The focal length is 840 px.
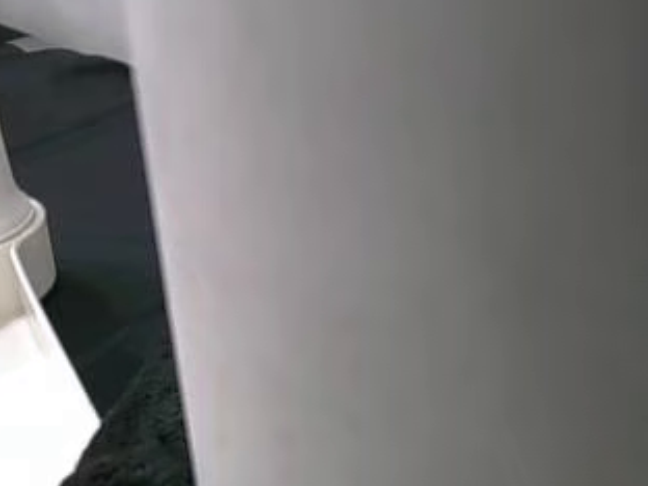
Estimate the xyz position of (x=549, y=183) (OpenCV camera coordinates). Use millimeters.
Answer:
(11, -3, 42)

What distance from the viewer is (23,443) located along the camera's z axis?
28.6 cm

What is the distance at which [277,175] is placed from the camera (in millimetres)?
48

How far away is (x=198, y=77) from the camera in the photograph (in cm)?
4.9

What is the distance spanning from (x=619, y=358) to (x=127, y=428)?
0.147 ft

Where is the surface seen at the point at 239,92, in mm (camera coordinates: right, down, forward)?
(-5, -8, 47)

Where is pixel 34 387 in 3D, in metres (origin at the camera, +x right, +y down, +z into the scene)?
(-0.104, 0.052, 0.309)

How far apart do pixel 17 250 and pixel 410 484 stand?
1.051 feet

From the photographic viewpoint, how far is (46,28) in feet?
2.457

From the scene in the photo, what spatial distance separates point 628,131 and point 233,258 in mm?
25

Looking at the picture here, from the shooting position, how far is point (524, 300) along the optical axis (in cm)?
4.5

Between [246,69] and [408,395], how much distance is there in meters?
0.021

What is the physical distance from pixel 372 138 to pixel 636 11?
0.014 meters

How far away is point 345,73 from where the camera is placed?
43mm

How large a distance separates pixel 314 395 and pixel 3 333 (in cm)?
31.2

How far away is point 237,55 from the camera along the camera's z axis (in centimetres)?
4.6

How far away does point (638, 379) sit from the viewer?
0.046 meters

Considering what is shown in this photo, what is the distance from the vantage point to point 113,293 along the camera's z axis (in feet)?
1.280
